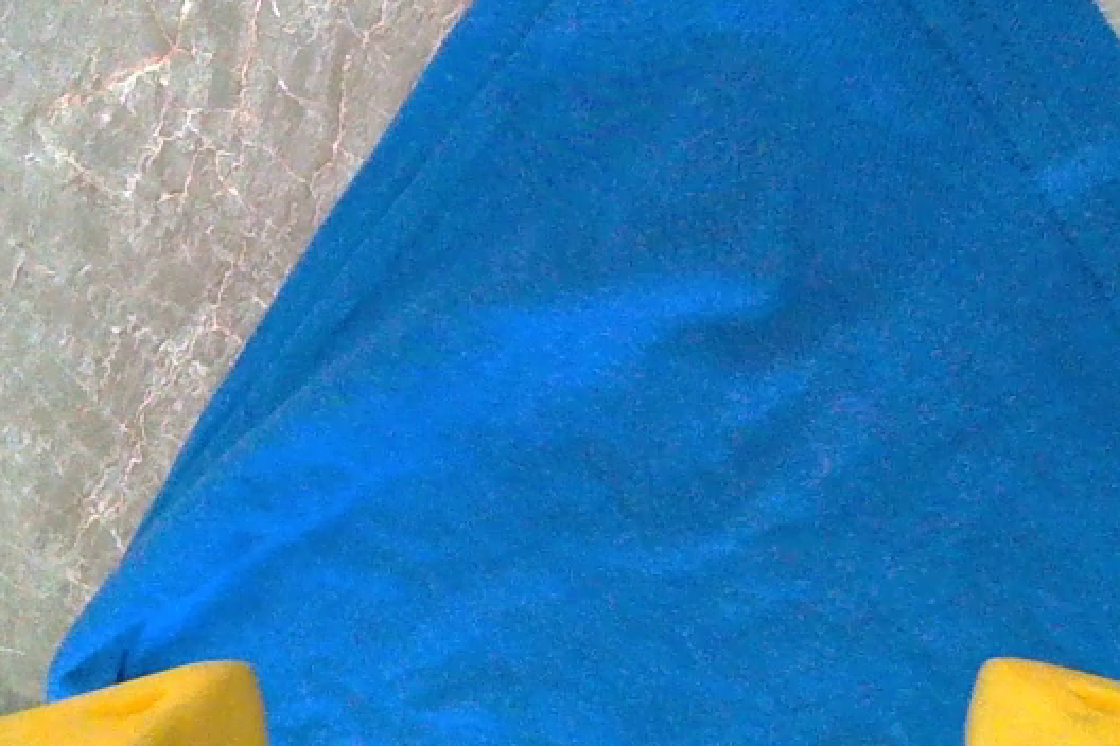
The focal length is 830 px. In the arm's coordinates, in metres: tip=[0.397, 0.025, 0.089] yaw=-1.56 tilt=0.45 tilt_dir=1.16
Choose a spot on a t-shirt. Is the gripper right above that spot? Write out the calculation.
T-shirt: pixel (730, 374)
Where the gripper would land: (761, 486)
Gap right in the picture ~ -0.006 m
Gap up in the picture ~ 0.021 m
Picture right, in the arm's axes = (cos(yaw), sin(yaw)) = (cos(-1.56), sin(-1.56)) = (0.011, -1.000)
Picture up, in the arm's axes = (-sin(yaw), cos(yaw)) = (1.000, 0.011)
Move = gap right * picture right + gap up * picture up = -0.006 * (0.011, -1.000) + 0.021 * (1.000, 0.011) = (0.021, 0.006) m
Goal = tip + move = (0.397, 0.025) + (0.021, 0.006) = (0.418, 0.031) m
Length of the move = sqrt(0.021**2 + 0.006**2) = 0.022 m
Lined up (within 0.02 m)? 0.022 >= 0.02, so no
